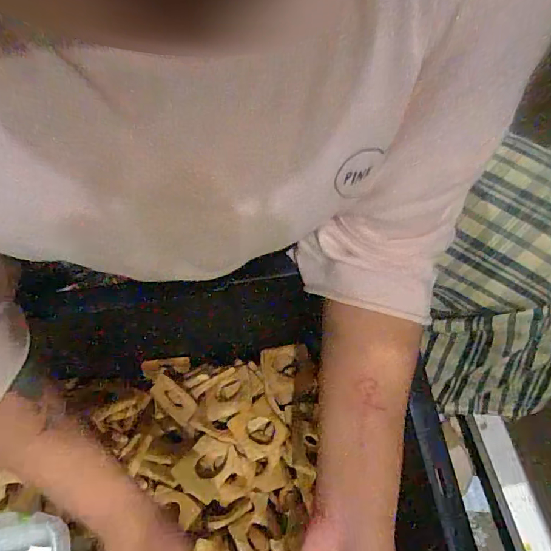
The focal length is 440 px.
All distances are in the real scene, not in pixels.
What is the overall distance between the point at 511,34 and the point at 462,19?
24 millimetres

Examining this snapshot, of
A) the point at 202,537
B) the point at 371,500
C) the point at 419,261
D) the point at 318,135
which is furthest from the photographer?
the point at 202,537

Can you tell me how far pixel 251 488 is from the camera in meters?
0.497

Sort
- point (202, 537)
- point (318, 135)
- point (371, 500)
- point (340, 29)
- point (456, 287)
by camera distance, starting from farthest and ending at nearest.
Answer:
point (202, 537), point (456, 287), point (371, 500), point (318, 135), point (340, 29)

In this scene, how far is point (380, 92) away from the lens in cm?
19.3

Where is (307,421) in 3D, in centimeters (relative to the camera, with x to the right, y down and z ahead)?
(3.8, 17.2, 51.9)

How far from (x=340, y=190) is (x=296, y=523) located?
40.8 centimetres

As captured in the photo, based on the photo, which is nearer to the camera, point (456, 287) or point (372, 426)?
point (372, 426)

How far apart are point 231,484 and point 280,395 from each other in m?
0.111

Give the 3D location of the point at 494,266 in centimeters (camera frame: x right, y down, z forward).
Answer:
(17.1, -0.7, 34.5)

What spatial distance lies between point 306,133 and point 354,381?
0.183m

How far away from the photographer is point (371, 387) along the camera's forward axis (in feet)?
1.001

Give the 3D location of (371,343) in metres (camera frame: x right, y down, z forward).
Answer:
(0.068, 0.048, 0.312)

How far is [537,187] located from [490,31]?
0.196 meters

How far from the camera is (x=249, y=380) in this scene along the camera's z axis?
20.93 inches

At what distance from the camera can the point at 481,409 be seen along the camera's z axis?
0.542 metres

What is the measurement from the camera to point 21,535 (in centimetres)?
36.3

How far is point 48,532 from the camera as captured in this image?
36.0 cm

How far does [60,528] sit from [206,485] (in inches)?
6.48

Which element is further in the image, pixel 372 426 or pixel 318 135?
pixel 372 426

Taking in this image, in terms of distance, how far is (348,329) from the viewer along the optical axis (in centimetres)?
32.3

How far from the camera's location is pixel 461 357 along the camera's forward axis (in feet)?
1.364

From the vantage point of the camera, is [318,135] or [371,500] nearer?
[318,135]
